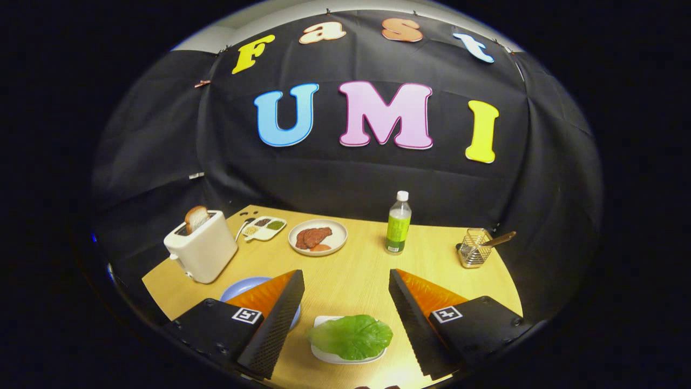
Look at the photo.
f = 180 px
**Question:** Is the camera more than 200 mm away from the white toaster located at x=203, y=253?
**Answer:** yes

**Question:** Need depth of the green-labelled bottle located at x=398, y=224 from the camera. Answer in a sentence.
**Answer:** The camera sees the green-labelled bottle located at x=398, y=224 at a depth of 453 mm.

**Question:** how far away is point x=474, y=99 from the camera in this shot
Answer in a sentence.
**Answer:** Measured from the camera, point x=474, y=99 is 453 mm away.

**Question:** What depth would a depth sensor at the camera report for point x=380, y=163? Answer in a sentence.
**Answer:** Point x=380, y=163 appears at a camera distance of 655 mm.

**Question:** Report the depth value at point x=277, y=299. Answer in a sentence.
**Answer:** The depth of point x=277, y=299 is 89 mm.

